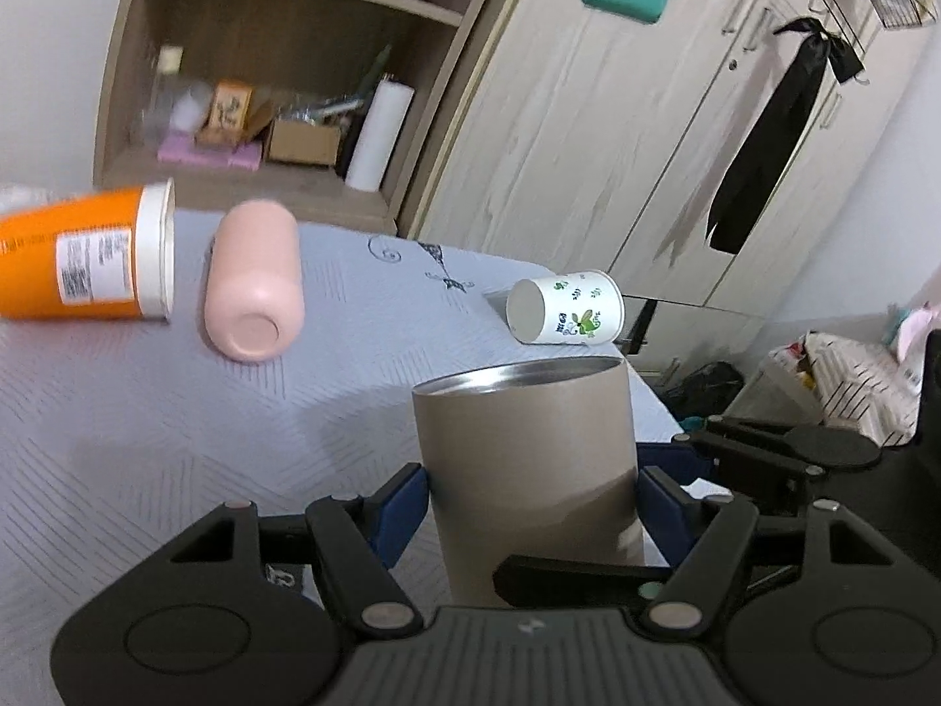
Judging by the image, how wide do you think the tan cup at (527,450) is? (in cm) The span of the tan cup at (527,450) from edge to edge is 5.9 cm.
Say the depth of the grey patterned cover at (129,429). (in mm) Looking through the camera, the grey patterned cover at (129,429) is about 181 mm away.
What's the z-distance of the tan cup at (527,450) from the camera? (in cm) Seen from the camera, the tan cup at (527,450) lies at a depth of 12.1 cm.
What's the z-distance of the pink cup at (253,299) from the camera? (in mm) Relative to the camera, the pink cup at (253,299) sits at a depth of 227 mm.
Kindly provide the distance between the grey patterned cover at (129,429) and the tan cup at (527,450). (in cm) The Euclidean distance from the grey patterned cover at (129,429) to the tan cup at (527,450) measures 20.6 cm.
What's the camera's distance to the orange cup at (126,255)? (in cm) The depth of the orange cup at (126,255) is 18.8 cm.
